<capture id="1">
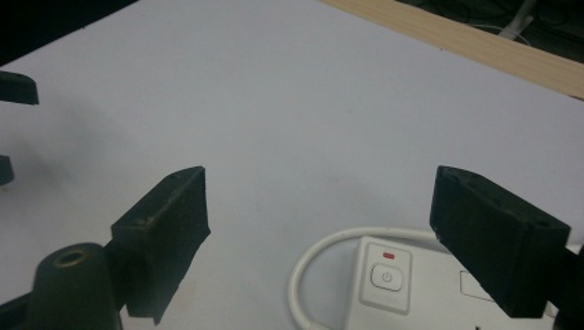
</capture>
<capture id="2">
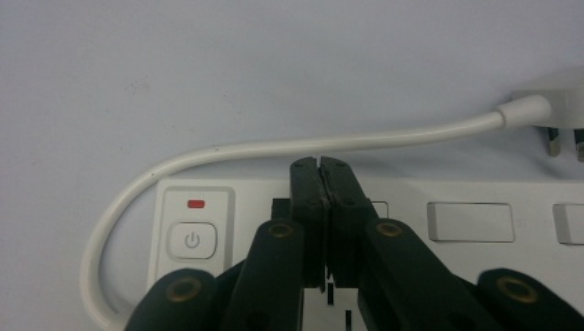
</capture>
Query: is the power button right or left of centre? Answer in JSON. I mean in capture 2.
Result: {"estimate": "left"}
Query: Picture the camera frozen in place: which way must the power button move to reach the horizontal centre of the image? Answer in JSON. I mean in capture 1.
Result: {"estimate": "left"}
